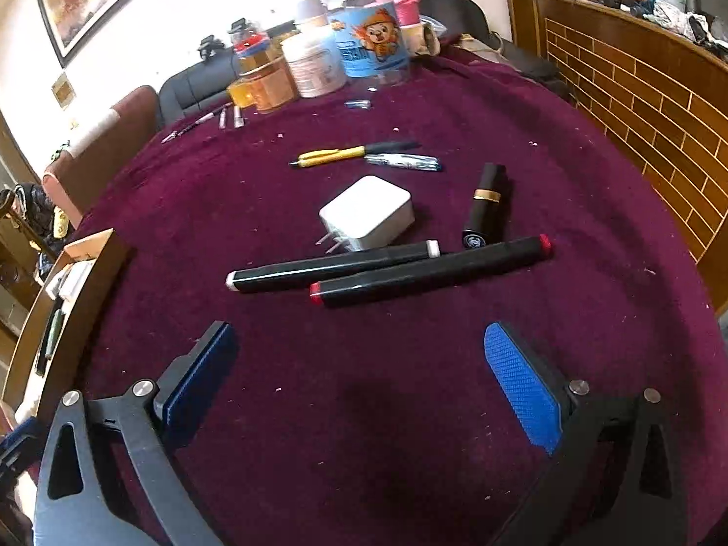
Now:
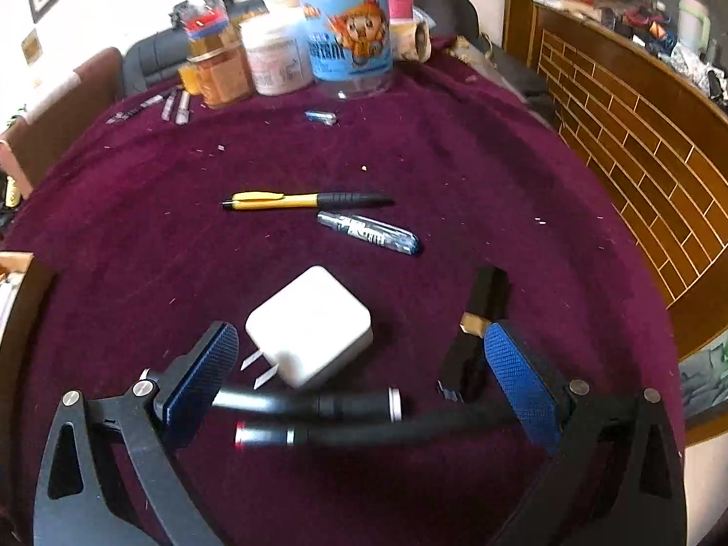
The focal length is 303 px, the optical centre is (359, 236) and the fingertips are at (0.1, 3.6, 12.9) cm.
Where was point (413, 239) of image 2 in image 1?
[436, 160]
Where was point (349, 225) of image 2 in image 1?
[389, 159]
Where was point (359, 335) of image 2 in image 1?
[403, 203]
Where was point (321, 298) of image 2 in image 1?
[373, 190]
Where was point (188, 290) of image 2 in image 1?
[266, 222]
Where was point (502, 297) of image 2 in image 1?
[506, 184]
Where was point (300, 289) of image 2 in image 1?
[357, 188]
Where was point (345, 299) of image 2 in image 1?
[391, 188]
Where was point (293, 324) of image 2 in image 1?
[354, 207]
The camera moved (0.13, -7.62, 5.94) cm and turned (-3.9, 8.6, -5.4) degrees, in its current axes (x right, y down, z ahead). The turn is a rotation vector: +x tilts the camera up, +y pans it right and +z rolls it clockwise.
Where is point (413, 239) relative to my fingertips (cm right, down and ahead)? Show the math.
Same point in image 1: (436, 160)
Lens distortion: small
Without the rotation = (436, 160) rotated by (3.9, -8.6, 5.4) degrees = (398, 146)
Shift in y = 146 − 239 = -93 px
Pixels from centre = 146 − 236 = -90 px
Depth = (focal length × move down − pixels from centre × move ahead) / shift = (303 × (-7.62) − (-90) × 5.94) / (-93) = (-2308.86 − (-534.6)) / (-93) = -1774.26 / (-93) = 19.1 cm
Right of the camera = (x − centre x) × depth / focal length = (413 − 359) × 19.1 / 303 = 3.4 cm
Down from the camera = (y − centre y) × depth / focal length = (239 − 236) × 19.1 / 303 = 0.2 cm
From the fingertips = (right, down, depth) − fingertips = (3.4, 0.2, 19.1) − (0.1, 3.6, 12.9) = (3.3, -3.4, 6.2) cm
Between the fingers? no
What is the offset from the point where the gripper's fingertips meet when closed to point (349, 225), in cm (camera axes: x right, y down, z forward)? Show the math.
Same point in image 1: (389, 159)
Lens distortion: small
Without the rotation = (389, 159) rotated by (3.9, -8.6, 5.4) degrees = (352, 138)
Shift in y = 138 − 225 = -87 px
Pixels from centre = 138 − 236 = -98 px
Depth = (focal length × move down − pixels from centre × move ahead) / shift = (303 × (-7.62) − (-98) × 5.94) / (-87) = (-2308.86 − (-582.12)) / (-87) = -1726.74 / (-87) = 19.8 cm
Right of the camera = (x − centre x) × depth / focal length = (349 − 359) × 19.8 / 303 = -0.7 cm
Down from the camera = (y − centre y) × depth / focal length = (225 − 236) × 19.8 / 303 = -0.7 cm
From the fingertips = (right, down, depth) − fingertips = (-0.7, -0.7, 19.8) − (0.1, 3.6, 12.9) = (-0.8, -4.3, 6.9) cm
Between the fingers? no
